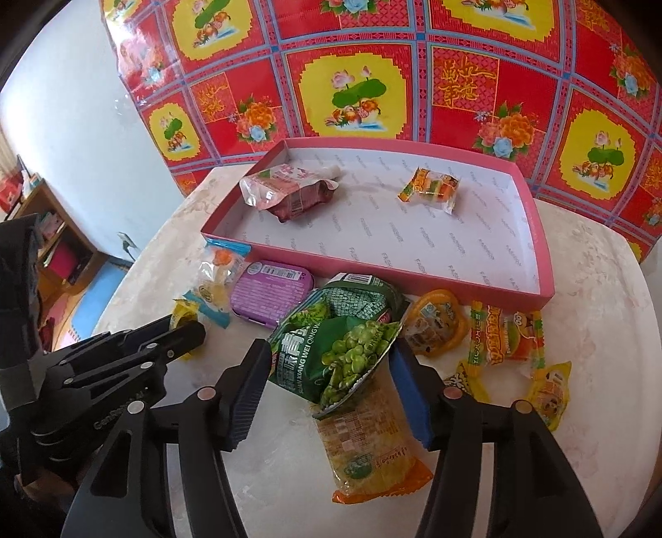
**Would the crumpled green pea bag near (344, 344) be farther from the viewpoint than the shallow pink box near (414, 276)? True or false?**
false

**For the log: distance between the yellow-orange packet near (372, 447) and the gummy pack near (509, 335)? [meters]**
0.101 meters

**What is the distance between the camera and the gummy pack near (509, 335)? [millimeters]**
123 millimeters

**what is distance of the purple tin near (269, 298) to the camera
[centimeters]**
16.9 centimeters

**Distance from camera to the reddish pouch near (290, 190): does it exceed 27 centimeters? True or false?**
false

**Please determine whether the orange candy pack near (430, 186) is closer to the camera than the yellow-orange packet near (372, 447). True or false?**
false

